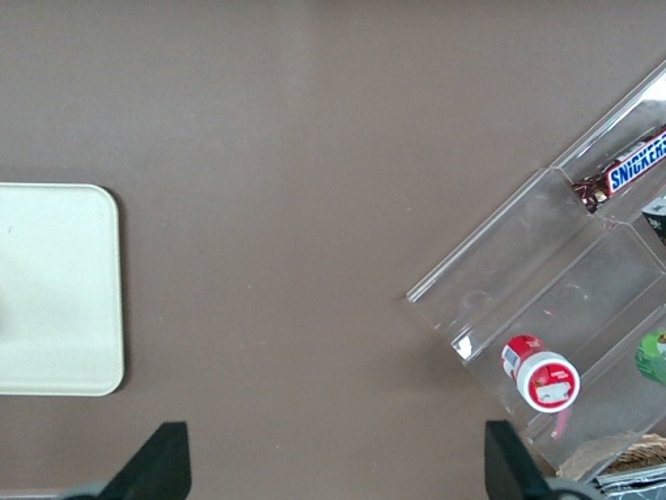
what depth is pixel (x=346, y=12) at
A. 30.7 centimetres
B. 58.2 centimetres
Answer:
B
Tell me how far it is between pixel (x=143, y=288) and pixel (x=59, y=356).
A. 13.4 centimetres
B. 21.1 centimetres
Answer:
A
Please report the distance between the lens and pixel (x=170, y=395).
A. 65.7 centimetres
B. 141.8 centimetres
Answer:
A
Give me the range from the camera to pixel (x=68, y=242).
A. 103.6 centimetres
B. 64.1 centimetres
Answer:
B
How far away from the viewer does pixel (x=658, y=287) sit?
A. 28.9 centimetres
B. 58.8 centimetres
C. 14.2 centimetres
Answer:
B
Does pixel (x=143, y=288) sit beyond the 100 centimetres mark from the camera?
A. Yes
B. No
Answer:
B
